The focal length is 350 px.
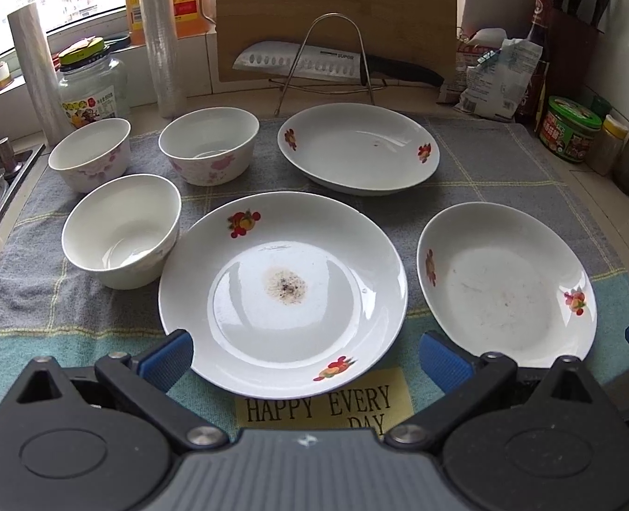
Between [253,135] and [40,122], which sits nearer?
[253,135]

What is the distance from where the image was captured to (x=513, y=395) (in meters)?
0.084

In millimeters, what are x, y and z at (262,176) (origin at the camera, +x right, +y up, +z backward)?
(-56, 86, -367)

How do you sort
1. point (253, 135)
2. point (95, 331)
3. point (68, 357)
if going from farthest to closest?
point (253, 135) → point (95, 331) → point (68, 357)

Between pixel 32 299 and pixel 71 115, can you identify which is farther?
pixel 71 115

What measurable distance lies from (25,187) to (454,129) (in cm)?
63.6

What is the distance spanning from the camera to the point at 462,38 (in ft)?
1.491

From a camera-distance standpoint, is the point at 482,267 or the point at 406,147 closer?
the point at 482,267

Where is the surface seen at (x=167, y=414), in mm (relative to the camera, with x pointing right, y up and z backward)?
(-32, -35, -65)

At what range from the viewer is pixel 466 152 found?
420mm

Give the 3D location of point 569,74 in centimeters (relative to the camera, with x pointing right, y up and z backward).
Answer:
(46.0, 32.2, -43.1)

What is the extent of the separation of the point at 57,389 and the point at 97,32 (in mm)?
694

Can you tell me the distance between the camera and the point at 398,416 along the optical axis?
0.691 feet

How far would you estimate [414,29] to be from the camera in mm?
410

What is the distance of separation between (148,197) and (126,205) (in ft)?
0.082

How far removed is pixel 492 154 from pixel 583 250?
0.185 meters

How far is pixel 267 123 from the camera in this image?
1.441 ft

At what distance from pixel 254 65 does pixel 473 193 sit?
1.066 feet

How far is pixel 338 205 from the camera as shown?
11.52 inches

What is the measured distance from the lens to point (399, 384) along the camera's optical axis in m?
0.225

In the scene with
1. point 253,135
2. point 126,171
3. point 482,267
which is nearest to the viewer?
point 482,267

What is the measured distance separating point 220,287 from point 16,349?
206 mm

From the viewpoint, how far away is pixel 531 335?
0.799ft
